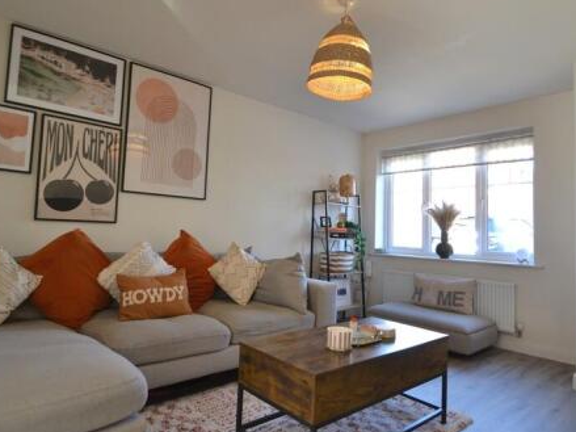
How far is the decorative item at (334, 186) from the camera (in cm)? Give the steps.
Edges: (332, 174), (334, 201)
Real size ≈ 32.9 cm
Apparent size = √((334 − 332)² + (201 − 174)²) = 27 px
Focal length ≈ 360 px
Depth = focal length × real size / apparent size = 360 × 32.9 / 27 = 438.7 cm
